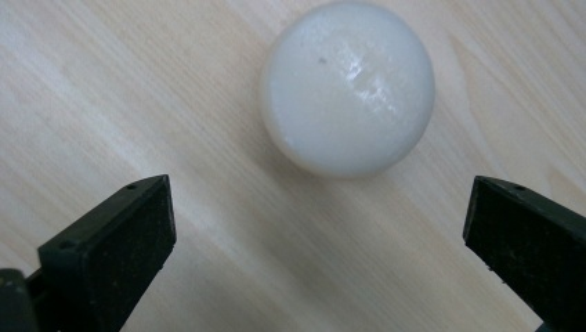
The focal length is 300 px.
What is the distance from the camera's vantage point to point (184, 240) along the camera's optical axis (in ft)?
0.445

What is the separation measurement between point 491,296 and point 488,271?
13mm

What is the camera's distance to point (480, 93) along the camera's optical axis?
0.146m

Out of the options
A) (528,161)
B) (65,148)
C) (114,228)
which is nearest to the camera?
(114,228)

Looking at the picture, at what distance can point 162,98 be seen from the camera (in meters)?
0.132

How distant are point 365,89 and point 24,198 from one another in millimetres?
148

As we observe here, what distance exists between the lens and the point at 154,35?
0.427 ft

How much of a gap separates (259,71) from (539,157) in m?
0.146

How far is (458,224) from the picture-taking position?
0.149m

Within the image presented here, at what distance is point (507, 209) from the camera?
7.3 cm

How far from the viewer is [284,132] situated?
0.103m

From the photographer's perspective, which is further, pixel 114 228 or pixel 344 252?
pixel 344 252

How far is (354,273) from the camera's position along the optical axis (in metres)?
0.144

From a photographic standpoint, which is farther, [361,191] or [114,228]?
[361,191]

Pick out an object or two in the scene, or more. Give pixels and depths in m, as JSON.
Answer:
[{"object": "white ball", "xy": [347, 86], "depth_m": 0.101}]

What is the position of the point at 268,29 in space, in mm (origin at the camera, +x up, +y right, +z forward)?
(61, -11, 135)

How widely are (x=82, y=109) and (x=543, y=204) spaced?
164 millimetres

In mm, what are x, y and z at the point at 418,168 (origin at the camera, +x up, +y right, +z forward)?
(-1, 61, 145)
